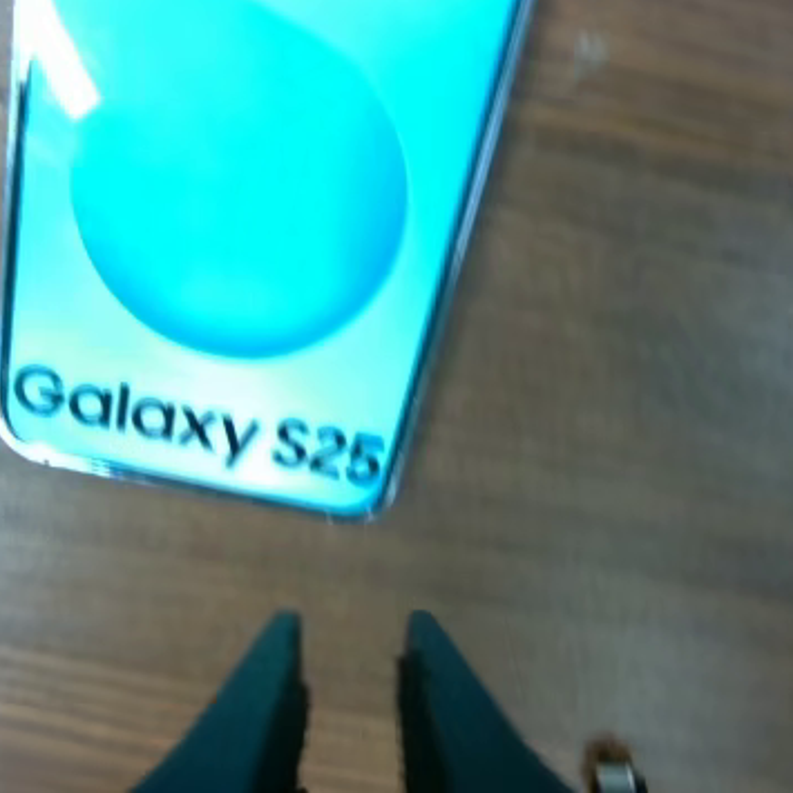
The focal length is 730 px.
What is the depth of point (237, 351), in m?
0.119
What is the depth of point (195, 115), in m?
0.106
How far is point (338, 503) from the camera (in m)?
0.130
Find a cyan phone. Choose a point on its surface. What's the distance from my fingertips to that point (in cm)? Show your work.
Where the fingertips would meet: pixel (353, 649), depth ≈ 9.5 cm
Cyan phone: pixel (258, 123), depth ≈ 10.6 cm
Forward = object depth - fingertip depth = 10.6 - 9.5 = 1.1 cm
Right of the fingertips ≈ -1.4 cm
Down from the fingertips ≈ -7.3 cm
Total distance = sqrt(forward^2 + right^2 + down^2) = sqrt(1.1^2 + (-1.4)^2 + (-7.3)^2) = 7.5 cm
